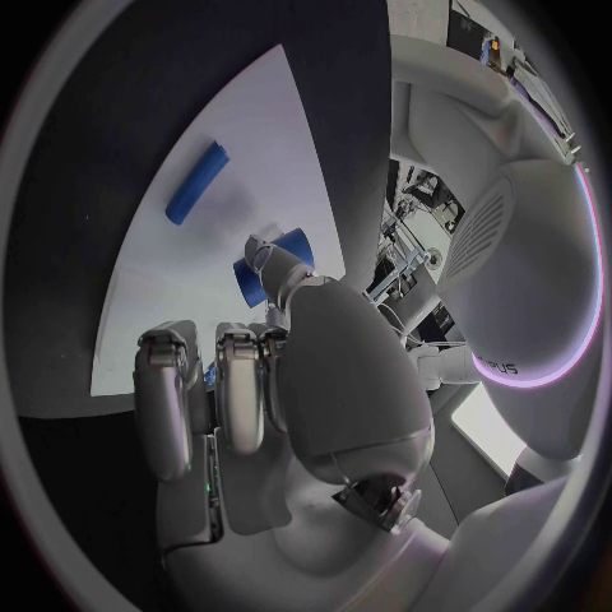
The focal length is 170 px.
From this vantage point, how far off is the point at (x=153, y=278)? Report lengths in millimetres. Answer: 116 millimetres.
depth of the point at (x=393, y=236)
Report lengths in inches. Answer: 56.8 inches.
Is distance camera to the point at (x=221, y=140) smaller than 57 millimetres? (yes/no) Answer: No.
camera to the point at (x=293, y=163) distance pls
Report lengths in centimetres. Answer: 13.0 centimetres.
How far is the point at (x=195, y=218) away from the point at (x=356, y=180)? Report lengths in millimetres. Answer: 189 millimetres.
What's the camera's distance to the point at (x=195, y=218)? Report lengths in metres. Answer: 0.110 metres.
